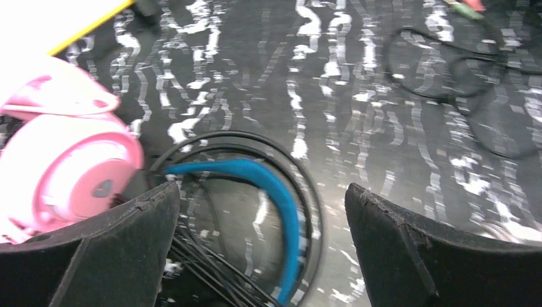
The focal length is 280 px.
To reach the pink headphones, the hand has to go left.
